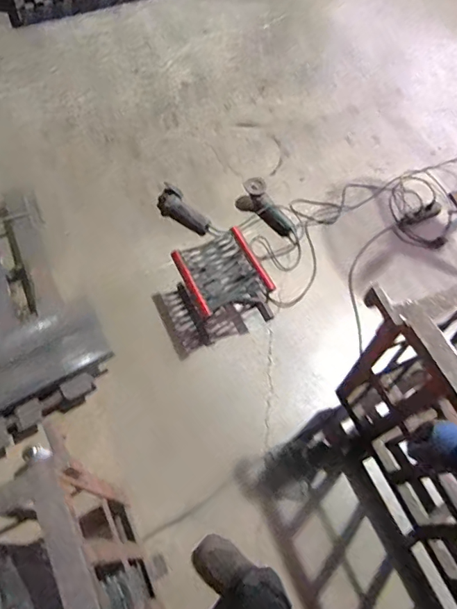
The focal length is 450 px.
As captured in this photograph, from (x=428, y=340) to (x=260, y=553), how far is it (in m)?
0.834

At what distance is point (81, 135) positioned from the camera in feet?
7.069

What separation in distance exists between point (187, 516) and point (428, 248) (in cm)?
130.2

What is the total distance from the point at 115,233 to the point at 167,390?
738 mm

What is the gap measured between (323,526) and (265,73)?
2.049 metres

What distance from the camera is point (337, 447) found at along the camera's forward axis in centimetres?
143.3

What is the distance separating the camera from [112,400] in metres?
1.553

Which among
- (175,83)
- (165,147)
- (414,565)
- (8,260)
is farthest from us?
(175,83)

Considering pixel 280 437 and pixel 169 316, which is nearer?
pixel 280 437

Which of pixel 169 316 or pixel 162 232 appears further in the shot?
pixel 162 232

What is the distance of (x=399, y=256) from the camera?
68.85 inches

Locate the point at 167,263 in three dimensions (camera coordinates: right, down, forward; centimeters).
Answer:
(-25.5, -17.1, 183.5)

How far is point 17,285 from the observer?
174.2 cm

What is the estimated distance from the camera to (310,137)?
82.10 inches

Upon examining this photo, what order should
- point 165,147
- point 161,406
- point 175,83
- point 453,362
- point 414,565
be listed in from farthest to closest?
point 175,83, point 165,147, point 161,406, point 414,565, point 453,362

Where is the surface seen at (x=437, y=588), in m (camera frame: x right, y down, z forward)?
(0.544, 0.740, 1.202)

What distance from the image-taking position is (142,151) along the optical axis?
6.972 feet

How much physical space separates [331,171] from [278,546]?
1.499 metres

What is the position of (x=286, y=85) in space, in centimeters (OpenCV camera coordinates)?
(28.9, -109.8, 219.4)

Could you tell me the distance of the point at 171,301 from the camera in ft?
5.686

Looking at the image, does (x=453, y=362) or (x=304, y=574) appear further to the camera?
(x=304, y=574)

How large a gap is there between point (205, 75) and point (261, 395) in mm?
1760

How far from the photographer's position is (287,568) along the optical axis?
4.256 feet
